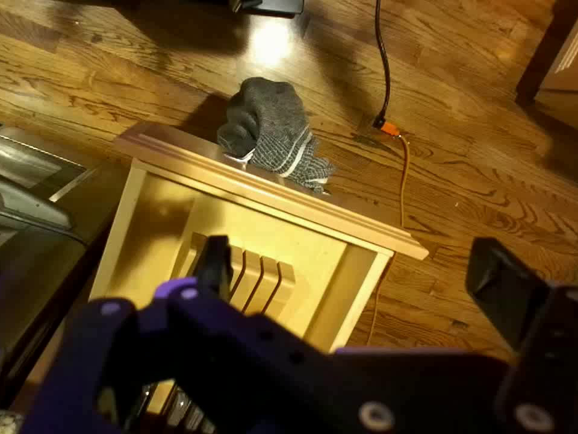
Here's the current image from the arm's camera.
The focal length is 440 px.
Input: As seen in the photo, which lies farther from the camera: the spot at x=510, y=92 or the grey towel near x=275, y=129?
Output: spot at x=510, y=92
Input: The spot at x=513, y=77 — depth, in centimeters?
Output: 133.0
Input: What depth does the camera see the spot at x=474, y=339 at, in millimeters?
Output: 1634
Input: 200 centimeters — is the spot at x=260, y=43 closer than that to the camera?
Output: Yes
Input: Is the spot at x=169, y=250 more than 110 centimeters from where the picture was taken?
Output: No
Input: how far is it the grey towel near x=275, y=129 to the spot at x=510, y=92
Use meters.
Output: 1.114
